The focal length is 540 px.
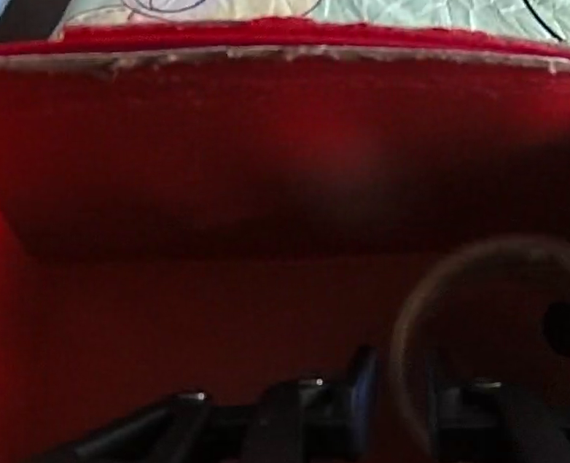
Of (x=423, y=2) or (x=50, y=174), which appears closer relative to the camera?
(x=50, y=174)

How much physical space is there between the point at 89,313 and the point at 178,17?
0.613ft

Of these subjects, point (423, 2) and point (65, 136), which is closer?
point (65, 136)

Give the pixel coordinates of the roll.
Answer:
(440, 295)

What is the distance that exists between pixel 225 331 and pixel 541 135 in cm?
14.7

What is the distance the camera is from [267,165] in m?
0.177

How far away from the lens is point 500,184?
0.196 meters

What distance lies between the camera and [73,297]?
228 mm

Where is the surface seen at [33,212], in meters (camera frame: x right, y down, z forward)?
(-0.098, -0.007, 0.193)

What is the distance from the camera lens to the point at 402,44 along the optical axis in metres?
0.135

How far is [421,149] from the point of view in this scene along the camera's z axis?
17.4 cm

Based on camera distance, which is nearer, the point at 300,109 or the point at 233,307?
the point at 300,109

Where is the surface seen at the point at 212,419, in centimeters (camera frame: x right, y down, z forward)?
(-1.4, 3.3, 9.4)

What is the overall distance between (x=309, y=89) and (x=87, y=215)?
0.339ft

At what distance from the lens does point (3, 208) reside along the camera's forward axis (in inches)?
7.46

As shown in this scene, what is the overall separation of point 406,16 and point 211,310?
0.229m

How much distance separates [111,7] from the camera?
318 mm

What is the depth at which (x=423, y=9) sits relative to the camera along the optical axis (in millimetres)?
338
